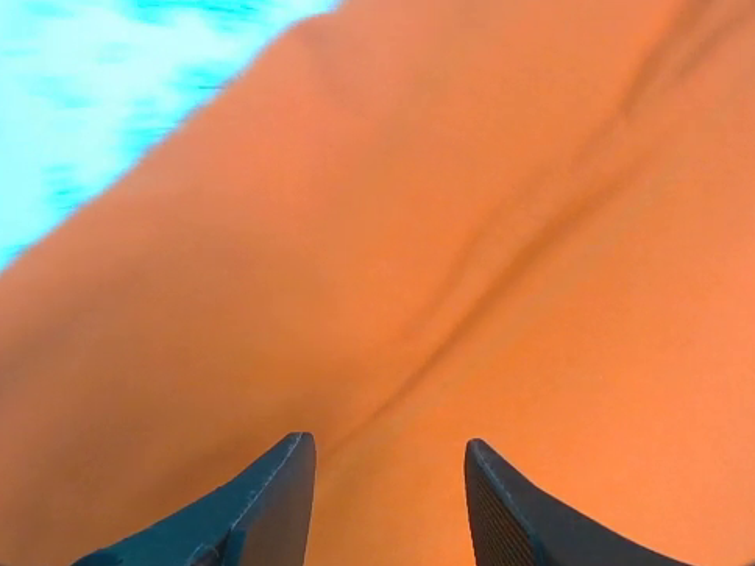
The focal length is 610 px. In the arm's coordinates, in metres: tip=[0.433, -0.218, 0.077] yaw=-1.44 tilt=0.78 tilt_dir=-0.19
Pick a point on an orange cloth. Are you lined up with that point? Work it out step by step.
Orange cloth: at (581, 233)
Spot straight below the gripper: (335, 405)
Error right in the image ≈ 0.089 m
Error up in the image ≈ 0.059 m
Image right, in the arm's axes = (cos(yaw), sin(yaw)) = (cos(-1.44), sin(-1.44)) = (0.130, -0.991)
Image up, in the arm's axes = (-sin(yaw), cos(yaw)) = (0.991, 0.130)
Move = error right × image right + error up × image up = 0.089 × (0.130, -0.991) + 0.059 × (0.991, 0.130) = (0.070, -0.081) m
Target = tip + move = (0.433, -0.218) + (0.070, -0.081) = (0.503, -0.299) m
Length of the move = √(0.070² + (-0.081)²) = 0.107 m
Lined up (within 0.02 m)? 0.107 ≥ 0.02, so no
